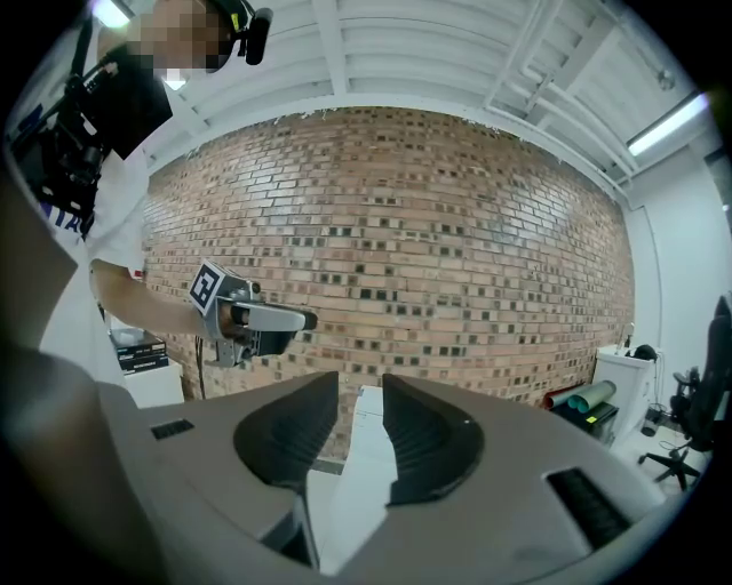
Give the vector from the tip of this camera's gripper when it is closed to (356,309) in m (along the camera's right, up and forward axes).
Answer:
(-0.012, -0.043, 0.711)

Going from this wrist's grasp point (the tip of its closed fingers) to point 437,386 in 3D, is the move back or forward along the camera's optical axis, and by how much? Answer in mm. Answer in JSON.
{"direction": "back", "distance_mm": 21}

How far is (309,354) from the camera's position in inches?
32.34

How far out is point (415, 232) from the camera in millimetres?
819

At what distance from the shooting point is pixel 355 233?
843mm

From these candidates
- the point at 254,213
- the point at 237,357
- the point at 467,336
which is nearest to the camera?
the point at 237,357

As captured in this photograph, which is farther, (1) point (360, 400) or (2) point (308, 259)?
(2) point (308, 259)

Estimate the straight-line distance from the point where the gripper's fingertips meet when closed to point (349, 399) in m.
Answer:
0.855

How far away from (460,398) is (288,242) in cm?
95.8

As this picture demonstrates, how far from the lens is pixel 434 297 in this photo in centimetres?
79.1

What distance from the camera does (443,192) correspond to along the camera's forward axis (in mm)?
822

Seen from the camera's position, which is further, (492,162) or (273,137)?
(273,137)

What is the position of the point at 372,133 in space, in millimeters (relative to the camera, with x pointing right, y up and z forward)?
(78, 1006, 885)

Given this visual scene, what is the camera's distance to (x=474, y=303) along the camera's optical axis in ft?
2.534

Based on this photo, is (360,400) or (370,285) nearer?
(360,400)

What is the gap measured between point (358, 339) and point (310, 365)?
0.929 feet

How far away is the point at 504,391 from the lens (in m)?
0.721

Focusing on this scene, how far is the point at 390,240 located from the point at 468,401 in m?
0.823

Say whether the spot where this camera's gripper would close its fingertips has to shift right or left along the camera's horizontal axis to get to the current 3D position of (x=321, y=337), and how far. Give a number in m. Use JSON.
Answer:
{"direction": "left", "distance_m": 0.181}

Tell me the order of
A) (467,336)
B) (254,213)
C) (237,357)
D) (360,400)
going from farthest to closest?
(254,213) → (467,336) → (360,400) → (237,357)

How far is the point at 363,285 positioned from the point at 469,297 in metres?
0.537

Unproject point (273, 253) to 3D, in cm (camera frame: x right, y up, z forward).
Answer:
(-46.9, 19.6, 87.3)

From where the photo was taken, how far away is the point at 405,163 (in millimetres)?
851

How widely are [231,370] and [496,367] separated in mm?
1526

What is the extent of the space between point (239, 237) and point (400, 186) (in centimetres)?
98.4

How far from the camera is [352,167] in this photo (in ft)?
2.866

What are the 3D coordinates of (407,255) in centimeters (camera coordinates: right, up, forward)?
(23.2, 16.5, 81.5)
